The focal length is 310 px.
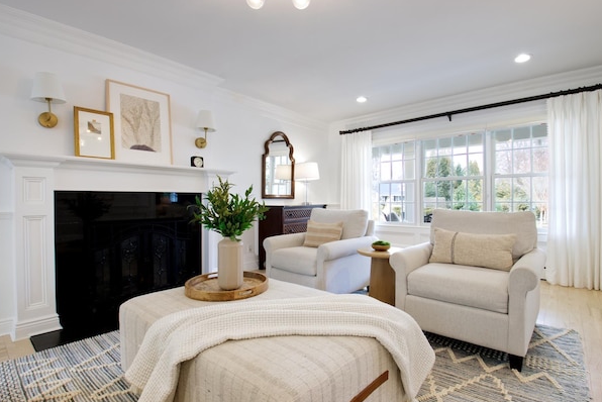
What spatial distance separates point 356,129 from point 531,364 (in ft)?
13.8

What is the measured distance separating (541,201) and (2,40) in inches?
219

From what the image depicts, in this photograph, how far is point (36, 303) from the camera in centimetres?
242

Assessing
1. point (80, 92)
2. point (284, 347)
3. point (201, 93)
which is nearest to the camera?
point (284, 347)

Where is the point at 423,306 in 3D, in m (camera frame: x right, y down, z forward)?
(0.84, 0.72, 2.12)

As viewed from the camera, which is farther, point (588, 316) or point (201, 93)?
point (201, 93)

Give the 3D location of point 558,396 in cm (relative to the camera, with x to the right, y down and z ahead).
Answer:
(128, 98, 153)

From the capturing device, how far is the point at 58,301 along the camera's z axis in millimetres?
2581

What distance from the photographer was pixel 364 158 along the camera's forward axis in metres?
5.29

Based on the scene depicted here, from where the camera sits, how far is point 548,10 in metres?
2.38

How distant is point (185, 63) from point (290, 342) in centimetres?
317

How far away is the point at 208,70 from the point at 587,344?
13.4 feet

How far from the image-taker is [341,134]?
18.3 ft

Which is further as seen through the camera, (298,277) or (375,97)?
(375,97)

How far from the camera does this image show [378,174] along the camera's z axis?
5353 mm

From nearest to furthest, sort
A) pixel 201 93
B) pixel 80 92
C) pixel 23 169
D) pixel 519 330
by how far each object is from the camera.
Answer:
1. pixel 519 330
2. pixel 23 169
3. pixel 80 92
4. pixel 201 93

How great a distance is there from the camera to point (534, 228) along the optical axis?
2330mm

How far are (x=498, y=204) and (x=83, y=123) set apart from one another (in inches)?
188

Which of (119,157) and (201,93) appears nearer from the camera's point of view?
(119,157)

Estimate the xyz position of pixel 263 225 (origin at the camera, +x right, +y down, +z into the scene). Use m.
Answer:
(-0.54, 0.35, 4.48)

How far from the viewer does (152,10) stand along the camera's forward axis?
2427 mm

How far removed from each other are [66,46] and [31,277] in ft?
6.23

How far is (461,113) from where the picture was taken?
4359 millimetres
